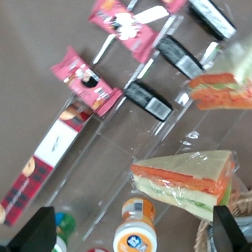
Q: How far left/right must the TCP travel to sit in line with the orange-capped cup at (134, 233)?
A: left: 1.5 centimetres
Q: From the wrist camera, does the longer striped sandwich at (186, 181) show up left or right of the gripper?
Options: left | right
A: right
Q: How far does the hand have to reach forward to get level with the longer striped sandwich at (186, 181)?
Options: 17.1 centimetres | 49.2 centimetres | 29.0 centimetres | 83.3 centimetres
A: 17.1 centimetres
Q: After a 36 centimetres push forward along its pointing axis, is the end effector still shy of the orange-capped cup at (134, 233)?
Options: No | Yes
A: No
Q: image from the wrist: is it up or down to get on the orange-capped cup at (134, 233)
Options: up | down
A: down
